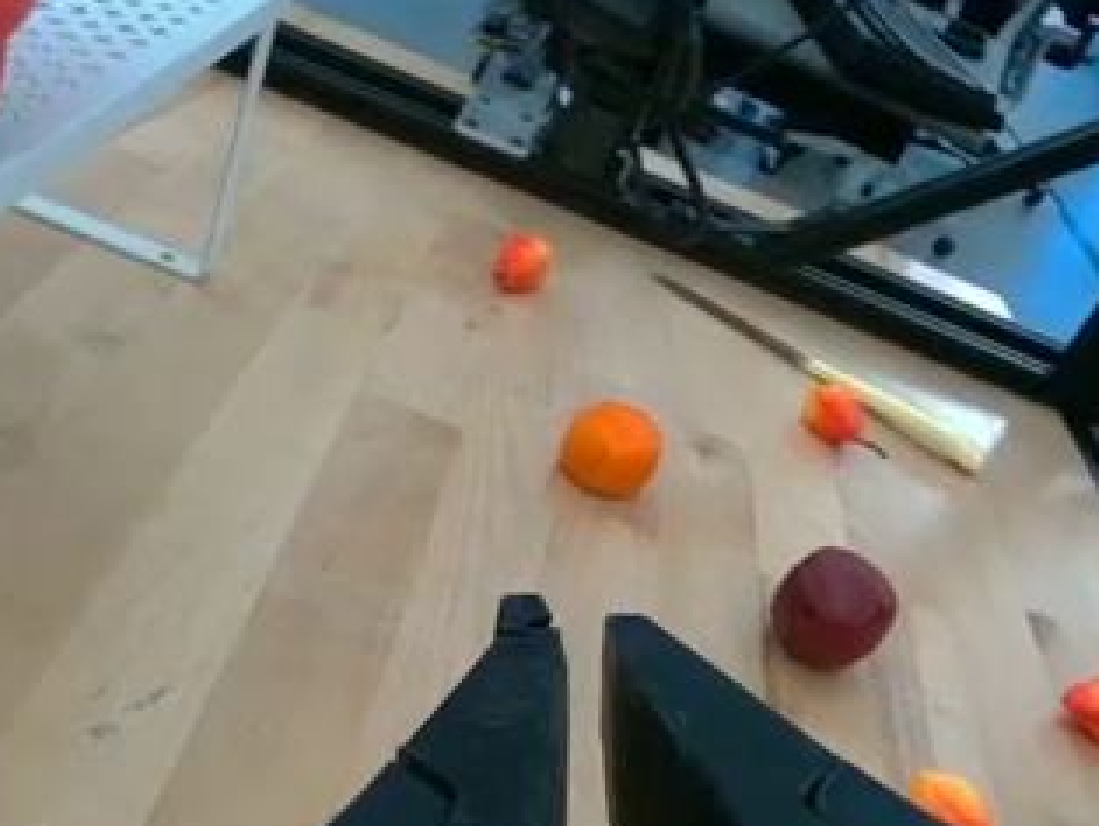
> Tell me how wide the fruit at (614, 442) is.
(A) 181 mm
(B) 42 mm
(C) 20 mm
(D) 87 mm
B
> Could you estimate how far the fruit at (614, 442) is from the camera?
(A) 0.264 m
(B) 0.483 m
B
